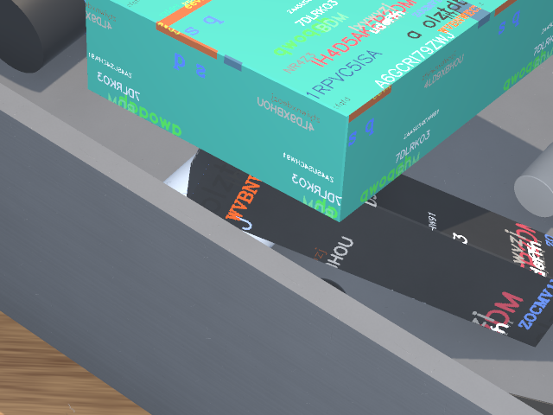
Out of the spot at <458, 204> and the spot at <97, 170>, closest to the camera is the spot at <97, 170>.
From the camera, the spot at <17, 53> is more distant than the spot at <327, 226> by 18cm.
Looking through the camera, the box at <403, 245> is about 86cm away.
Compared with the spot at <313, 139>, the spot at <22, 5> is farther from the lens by 23cm.
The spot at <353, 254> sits 87cm from the camera.
